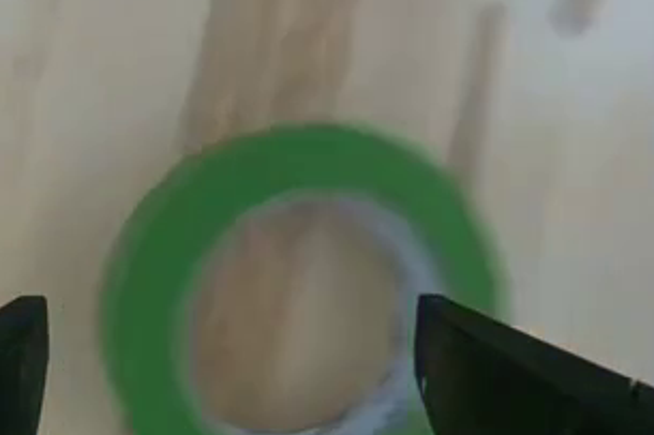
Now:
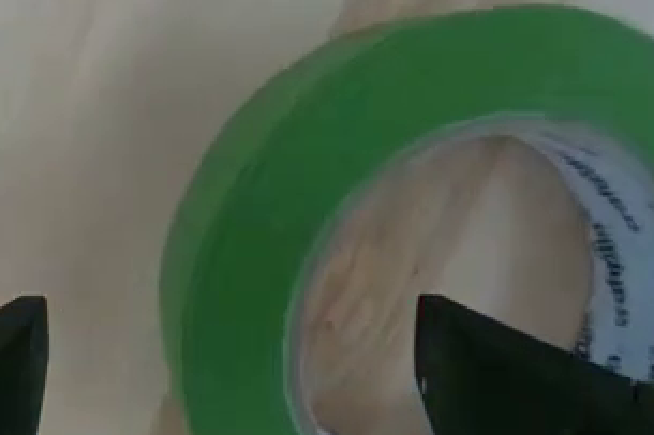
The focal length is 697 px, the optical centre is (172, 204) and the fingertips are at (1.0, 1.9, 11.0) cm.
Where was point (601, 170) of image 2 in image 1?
[380, 229]
